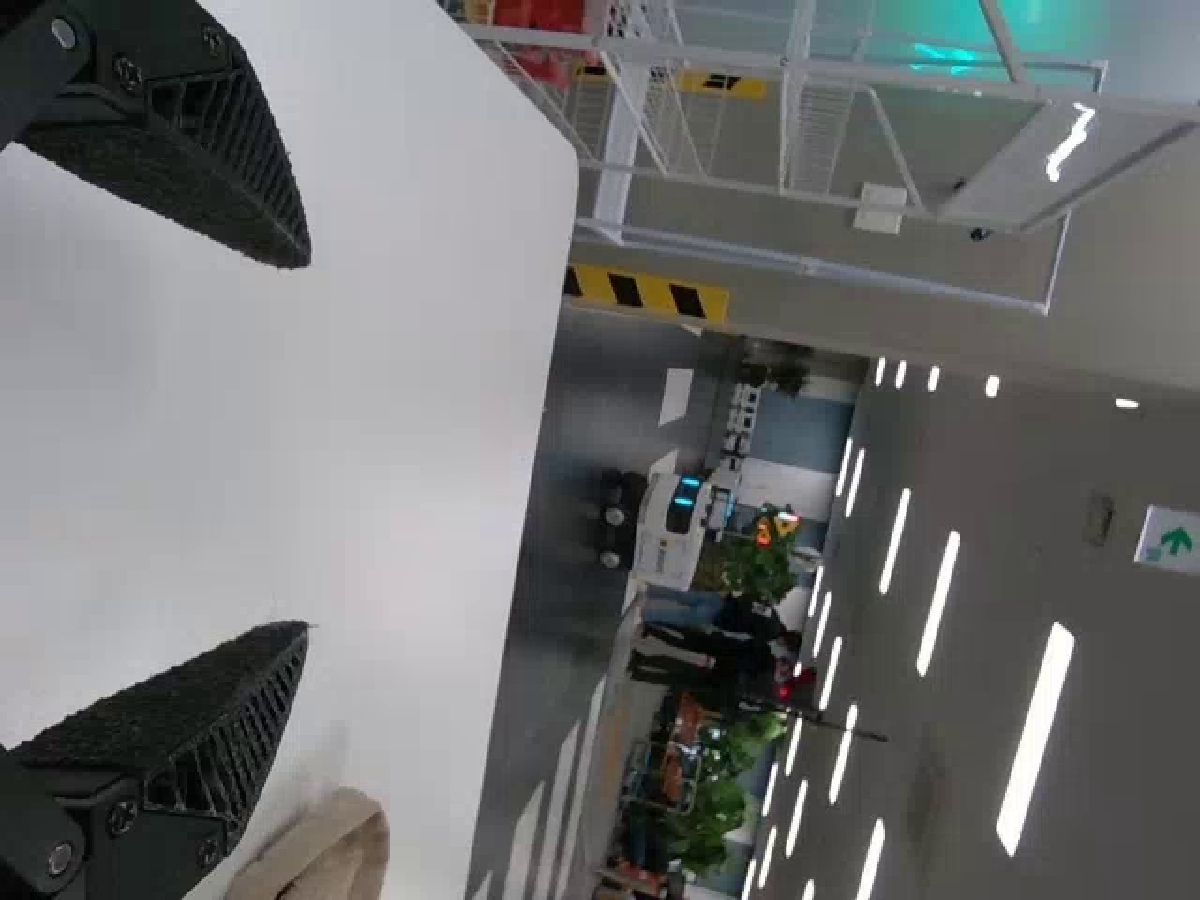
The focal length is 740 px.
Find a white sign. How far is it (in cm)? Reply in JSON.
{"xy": [1169, 539], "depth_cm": 271.5}
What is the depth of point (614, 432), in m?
5.02
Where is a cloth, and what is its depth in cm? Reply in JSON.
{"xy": [330, 857], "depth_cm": 37.2}
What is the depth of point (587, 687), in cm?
588.4
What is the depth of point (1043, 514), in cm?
444.5
